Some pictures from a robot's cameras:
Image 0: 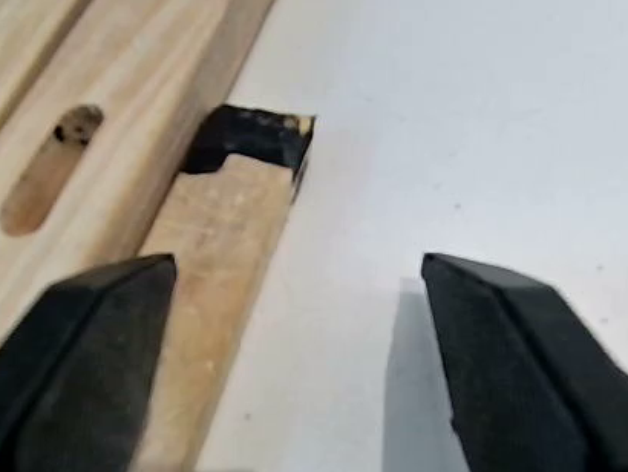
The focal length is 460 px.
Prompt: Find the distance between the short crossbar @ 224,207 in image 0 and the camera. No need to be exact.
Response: Somewhere near 11 cm.

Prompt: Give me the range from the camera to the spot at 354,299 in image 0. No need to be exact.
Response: Looks like 10 cm.

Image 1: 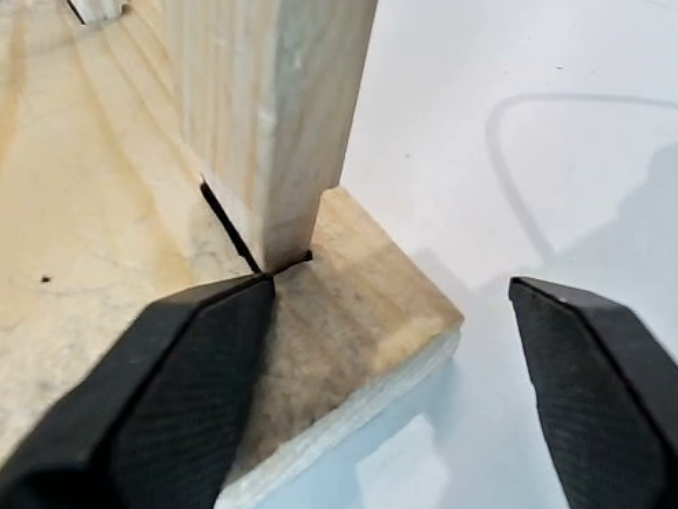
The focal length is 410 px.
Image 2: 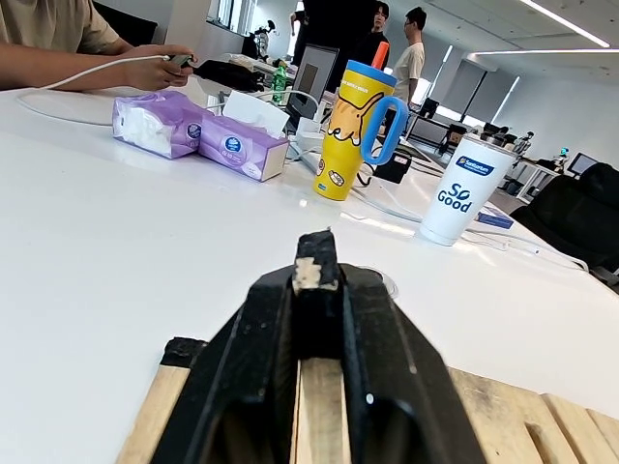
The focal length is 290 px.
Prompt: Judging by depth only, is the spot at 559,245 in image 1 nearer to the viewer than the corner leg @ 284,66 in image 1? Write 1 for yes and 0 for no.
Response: 0

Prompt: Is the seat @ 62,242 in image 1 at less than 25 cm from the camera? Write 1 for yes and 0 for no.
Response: 1

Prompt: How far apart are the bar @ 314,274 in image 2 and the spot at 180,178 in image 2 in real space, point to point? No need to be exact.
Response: Looks like 39 cm.

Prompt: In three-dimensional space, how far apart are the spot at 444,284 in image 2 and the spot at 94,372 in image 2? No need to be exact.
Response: About 37 cm, straight-line.

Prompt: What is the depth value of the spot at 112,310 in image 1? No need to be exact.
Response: Somewhere near 10 cm.

